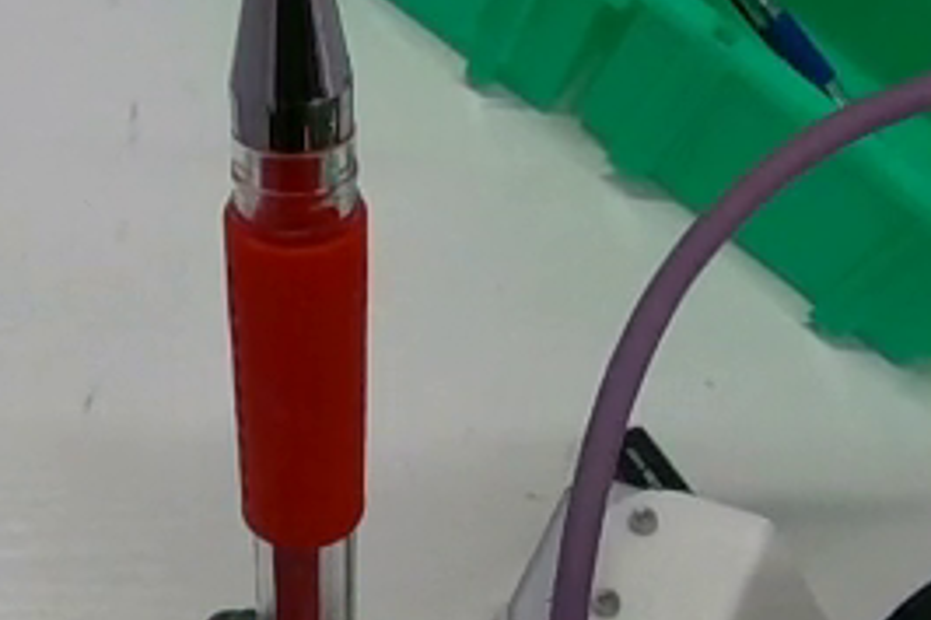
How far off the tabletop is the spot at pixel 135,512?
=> 0.0 in.
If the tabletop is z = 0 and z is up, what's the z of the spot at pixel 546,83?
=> 0.7 in.
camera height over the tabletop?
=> 15.6 in.
